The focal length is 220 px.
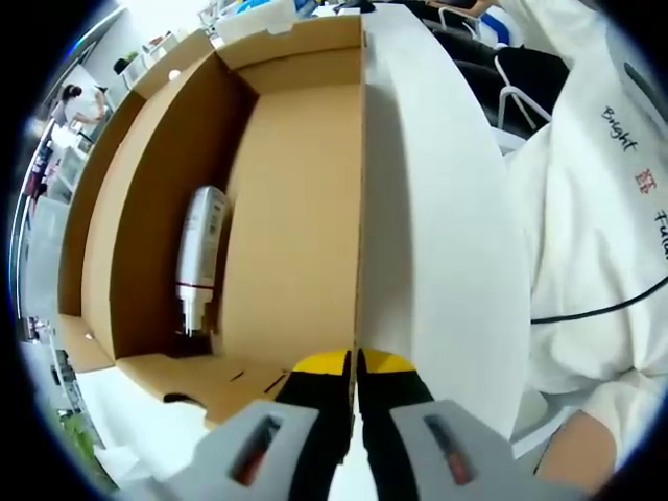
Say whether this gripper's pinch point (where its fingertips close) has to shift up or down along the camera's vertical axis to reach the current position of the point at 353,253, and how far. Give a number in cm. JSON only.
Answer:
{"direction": "up", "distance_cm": 5.1}

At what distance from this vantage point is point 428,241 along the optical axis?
0.538 ft

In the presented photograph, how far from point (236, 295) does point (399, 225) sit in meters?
0.142

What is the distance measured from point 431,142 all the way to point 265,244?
0.180 m

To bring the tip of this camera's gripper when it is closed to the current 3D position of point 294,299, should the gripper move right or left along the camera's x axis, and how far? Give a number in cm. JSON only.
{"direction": "left", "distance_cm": 3.6}

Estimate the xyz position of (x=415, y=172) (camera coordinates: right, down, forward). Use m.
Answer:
(0.061, -0.071, 0.177)

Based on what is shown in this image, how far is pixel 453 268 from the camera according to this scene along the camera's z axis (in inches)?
6.22

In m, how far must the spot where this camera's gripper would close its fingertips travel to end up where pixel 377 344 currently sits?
0.039

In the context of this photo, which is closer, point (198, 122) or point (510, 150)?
point (198, 122)

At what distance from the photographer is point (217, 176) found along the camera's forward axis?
0.188 meters

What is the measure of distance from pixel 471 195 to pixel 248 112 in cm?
26.0

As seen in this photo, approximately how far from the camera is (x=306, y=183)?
0.178 metres

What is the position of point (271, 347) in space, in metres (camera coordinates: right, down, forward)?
(-0.058, 0.072, 0.154)

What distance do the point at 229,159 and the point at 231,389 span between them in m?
0.211

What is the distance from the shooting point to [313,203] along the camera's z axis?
6.84 inches

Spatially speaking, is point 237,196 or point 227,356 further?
point 237,196

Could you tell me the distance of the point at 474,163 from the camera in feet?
0.582

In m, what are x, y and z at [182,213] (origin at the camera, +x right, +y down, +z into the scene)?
(-0.137, -0.034, 0.144)

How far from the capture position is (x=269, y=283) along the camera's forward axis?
16.4cm

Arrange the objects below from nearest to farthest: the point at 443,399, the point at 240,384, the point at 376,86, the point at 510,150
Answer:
the point at 240,384 < the point at 443,399 < the point at 376,86 < the point at 510,150

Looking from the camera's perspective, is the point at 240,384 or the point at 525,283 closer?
the point at 240,384

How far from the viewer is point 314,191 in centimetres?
17.6

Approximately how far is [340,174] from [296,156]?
47 mm

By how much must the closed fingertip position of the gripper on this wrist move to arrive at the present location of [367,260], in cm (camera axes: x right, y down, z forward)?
(1.9, -4.6, 4.0)

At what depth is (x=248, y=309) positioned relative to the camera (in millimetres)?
160

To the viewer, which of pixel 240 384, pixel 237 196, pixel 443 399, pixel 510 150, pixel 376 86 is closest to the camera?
pixel 240 384
